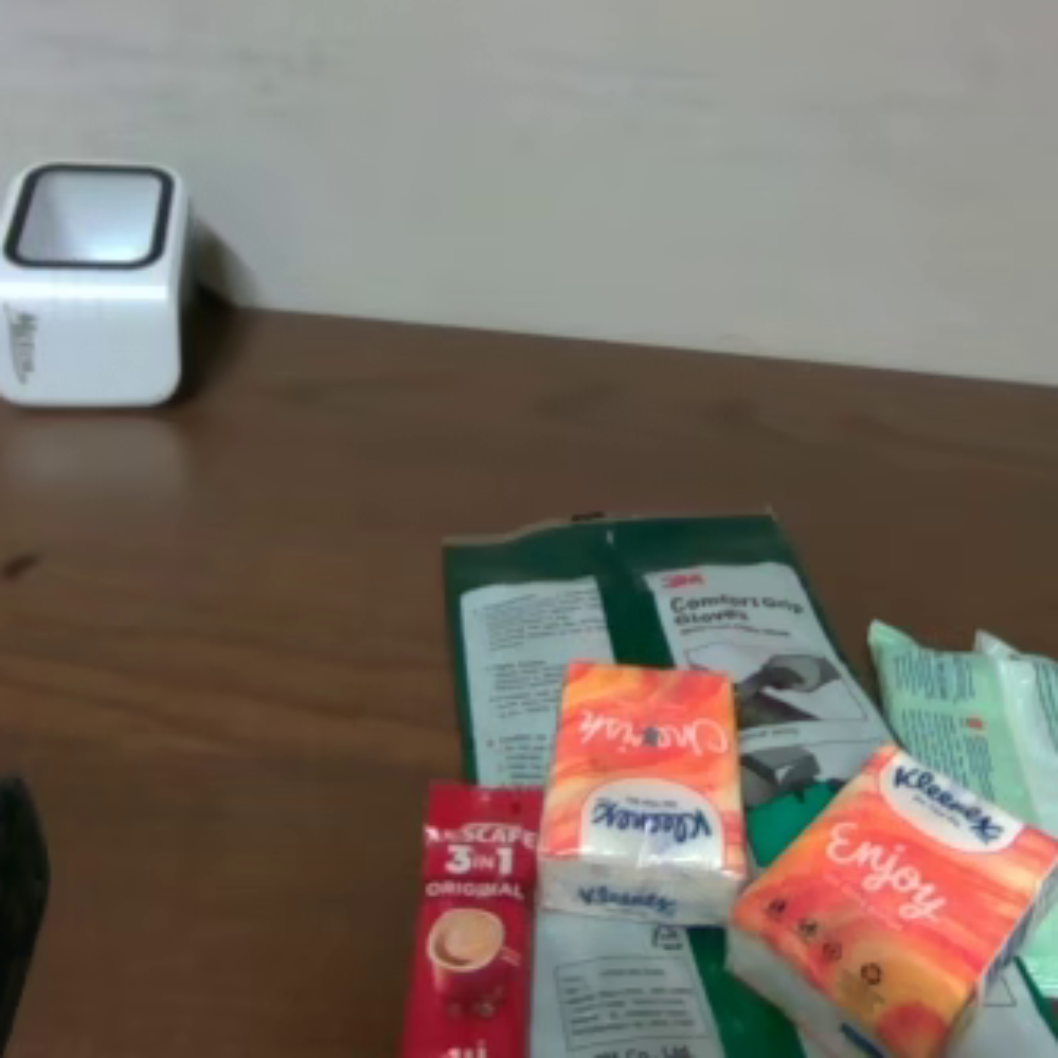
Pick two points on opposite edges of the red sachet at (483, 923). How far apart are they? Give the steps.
Real size ~ 2.9 cm
Edges: (416, 919), (533, 926)
Size in the image = sqrt((533 - 416)**2 + (926 - 919)**2) = 117 px
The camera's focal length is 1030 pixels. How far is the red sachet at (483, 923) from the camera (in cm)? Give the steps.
Depth = focal length * real size / size in the image = 1030 * 2.9 / 117 = 25.5 cm
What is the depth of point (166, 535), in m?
0.413
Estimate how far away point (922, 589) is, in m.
0.429
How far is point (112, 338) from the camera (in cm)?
47.9
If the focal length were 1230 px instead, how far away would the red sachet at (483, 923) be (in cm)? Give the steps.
Depth = focal length * real size / size in the image = 1230 * 2.9 / 117 = 30.5 cm
